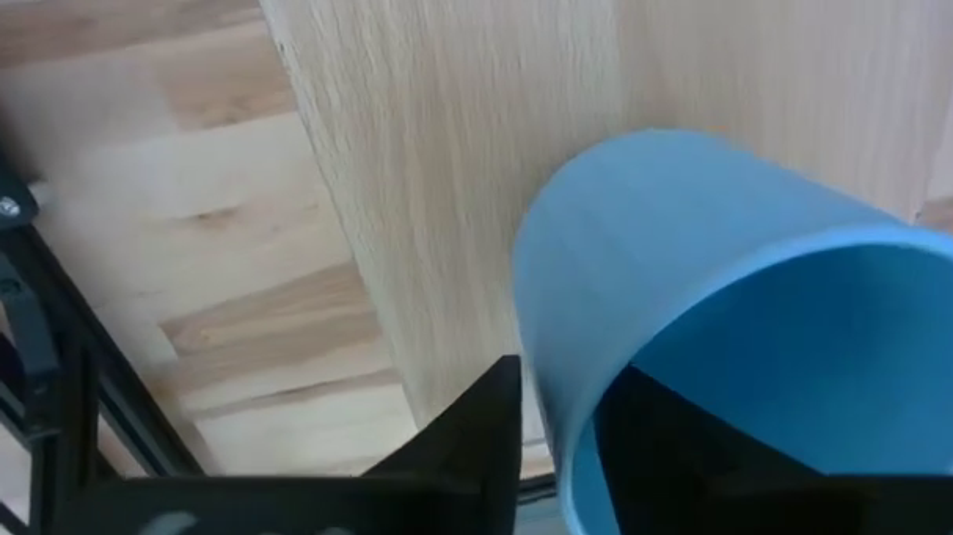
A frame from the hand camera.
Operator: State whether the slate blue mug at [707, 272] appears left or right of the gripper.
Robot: Right
